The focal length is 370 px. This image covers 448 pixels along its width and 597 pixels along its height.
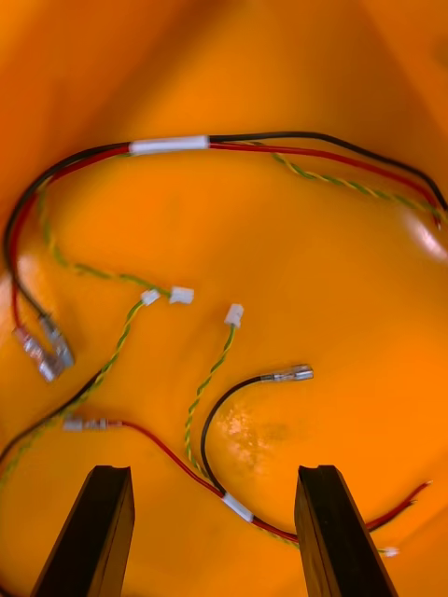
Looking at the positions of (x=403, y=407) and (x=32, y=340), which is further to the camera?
(x=403, y=407)

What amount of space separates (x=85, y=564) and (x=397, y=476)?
178 millimetres

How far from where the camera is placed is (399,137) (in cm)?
13.2

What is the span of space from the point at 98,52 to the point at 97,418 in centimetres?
13.0

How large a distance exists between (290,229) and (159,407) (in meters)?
0.09

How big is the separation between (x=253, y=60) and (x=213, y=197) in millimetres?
44

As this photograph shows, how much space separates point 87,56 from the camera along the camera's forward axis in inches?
4.24

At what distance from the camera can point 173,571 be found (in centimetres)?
19.1

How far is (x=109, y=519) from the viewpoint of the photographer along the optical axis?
0.08 m

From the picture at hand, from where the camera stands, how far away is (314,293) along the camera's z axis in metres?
0.15

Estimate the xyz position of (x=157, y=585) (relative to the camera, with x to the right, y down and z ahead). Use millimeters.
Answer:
(-31, 152, 192)

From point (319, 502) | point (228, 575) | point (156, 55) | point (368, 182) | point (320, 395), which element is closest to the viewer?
point (319, 502)

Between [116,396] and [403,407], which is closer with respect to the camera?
[116,396]

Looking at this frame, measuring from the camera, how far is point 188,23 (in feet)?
0.36

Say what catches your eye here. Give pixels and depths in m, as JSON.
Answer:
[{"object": "metal terminal", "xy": [289, 375], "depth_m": 0.158}]

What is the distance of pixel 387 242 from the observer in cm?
14.5

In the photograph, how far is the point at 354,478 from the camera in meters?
0.19

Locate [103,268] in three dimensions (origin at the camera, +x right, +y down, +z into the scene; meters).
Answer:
(-0.040, -0.011, 0.130)
